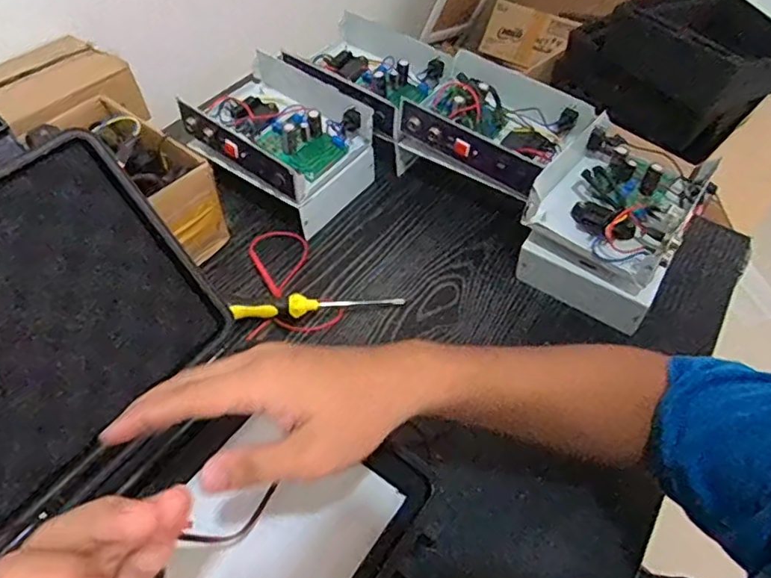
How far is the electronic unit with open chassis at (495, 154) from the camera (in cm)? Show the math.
Edges: (398, 171), (594, 113)
Physical size ~ 26.7 cm
Apparent size = sqrt((594 - 398)**2 + (171 - 113)**2) = 204 px
Focal length ~ 580 px
Depth = focal length * physical size / apparent size = 580 * 26.7 / 204 = 75.9 cm
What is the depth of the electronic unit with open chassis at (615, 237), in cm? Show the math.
Edges: (604, 112), (519, 280)
Physical size ~ 22.2 cm
Apparent size = sqrt((604 - 519)**2 + (280 - 112)**2) = 188 px
Depth = focal length * physical size / apparent size = 580 * 22.2 / 188 = 68.5 cm
